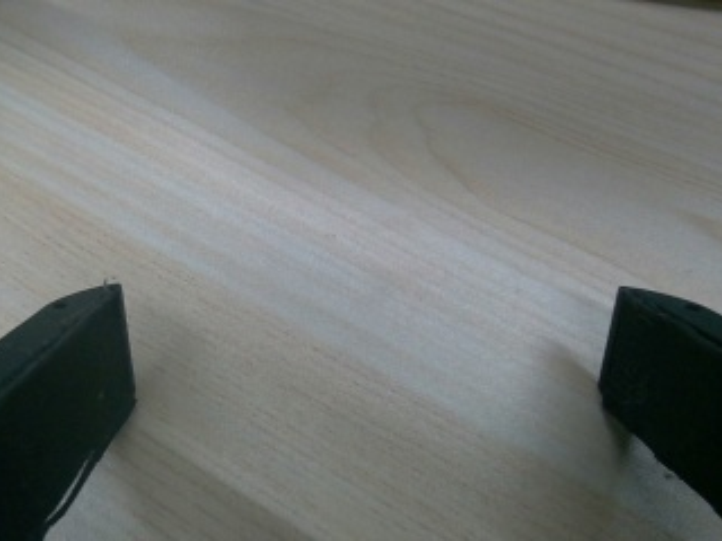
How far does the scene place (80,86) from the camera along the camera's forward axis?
0.129 metres

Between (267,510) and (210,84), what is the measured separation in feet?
0.355

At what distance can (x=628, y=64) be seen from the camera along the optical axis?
0.147 meters

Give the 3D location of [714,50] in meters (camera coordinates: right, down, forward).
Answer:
(0.103, -0.064, 0.151)

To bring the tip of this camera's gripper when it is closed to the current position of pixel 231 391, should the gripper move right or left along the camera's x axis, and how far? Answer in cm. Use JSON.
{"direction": "left", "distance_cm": 2.6}

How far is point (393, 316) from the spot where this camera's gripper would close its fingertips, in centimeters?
1.1

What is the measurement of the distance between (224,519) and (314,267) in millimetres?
53

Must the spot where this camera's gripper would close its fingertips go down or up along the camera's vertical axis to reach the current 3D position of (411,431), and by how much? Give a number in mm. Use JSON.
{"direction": "down", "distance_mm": 25}

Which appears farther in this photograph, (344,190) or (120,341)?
(344,190)

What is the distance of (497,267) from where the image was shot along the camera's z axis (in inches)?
4.45

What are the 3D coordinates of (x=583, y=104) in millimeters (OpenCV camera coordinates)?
(60, -45, 138)

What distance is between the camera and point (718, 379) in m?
0.068

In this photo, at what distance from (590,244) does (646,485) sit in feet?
0.168

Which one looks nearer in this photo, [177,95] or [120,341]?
[120,341]

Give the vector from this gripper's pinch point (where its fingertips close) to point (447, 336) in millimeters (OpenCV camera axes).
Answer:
(18, 7, -8)

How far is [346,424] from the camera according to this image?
0.311ft

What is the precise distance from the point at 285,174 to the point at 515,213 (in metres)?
0.056

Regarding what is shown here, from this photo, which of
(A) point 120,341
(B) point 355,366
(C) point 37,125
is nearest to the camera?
(A) point 120,341

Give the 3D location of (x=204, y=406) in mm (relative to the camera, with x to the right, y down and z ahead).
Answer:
(-31, 27, 94)

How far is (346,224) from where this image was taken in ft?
0.378

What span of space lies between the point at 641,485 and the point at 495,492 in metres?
0.027

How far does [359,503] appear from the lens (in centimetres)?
8.9

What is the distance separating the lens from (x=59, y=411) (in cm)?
6.1

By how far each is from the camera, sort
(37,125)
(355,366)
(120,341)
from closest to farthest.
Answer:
(120,341), (355,366), (37,125)

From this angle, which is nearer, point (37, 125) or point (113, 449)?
point (113, 449)

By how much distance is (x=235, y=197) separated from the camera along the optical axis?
11.6 centimetres

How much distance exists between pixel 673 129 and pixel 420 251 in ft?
0.261
